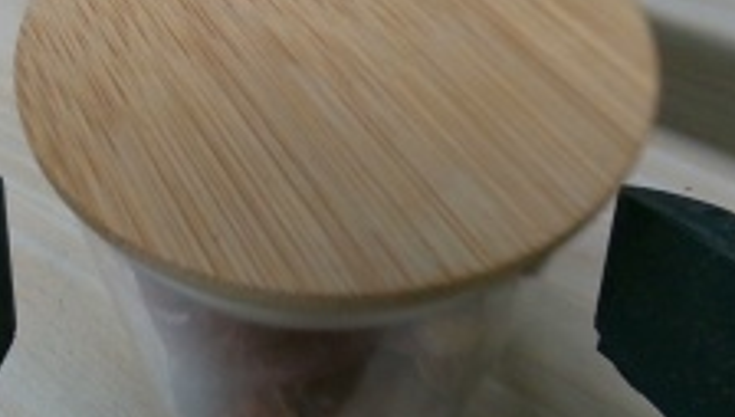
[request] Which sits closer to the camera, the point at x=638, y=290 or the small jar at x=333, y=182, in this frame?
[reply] The small jar at x=333, y=182
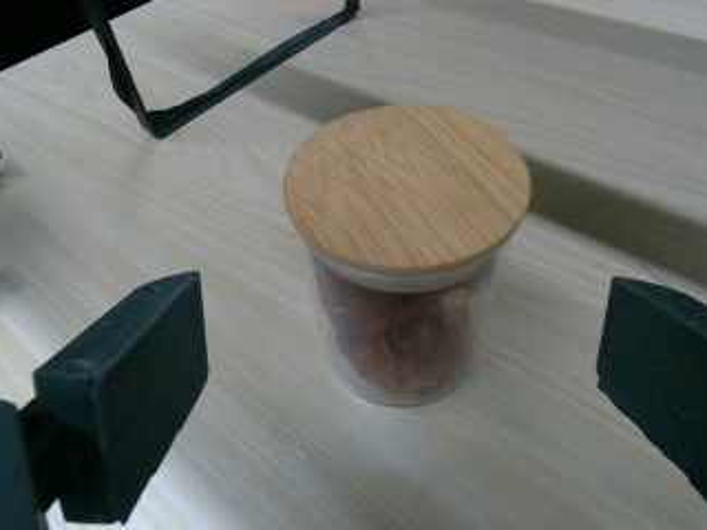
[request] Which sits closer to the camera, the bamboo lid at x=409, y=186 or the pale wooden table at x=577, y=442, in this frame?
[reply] The bamboo lid
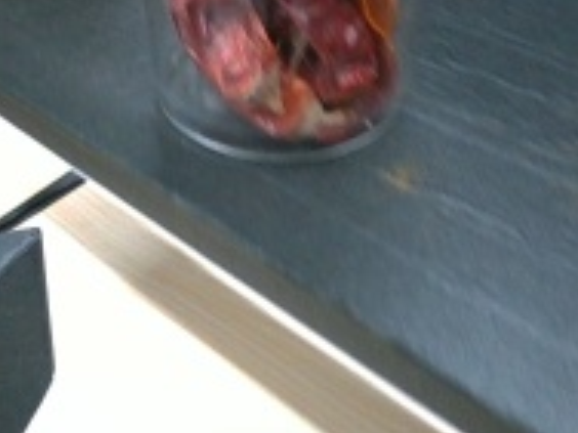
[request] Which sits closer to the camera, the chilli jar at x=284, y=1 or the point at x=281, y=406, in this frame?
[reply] The chilli jar at x=284, y=1
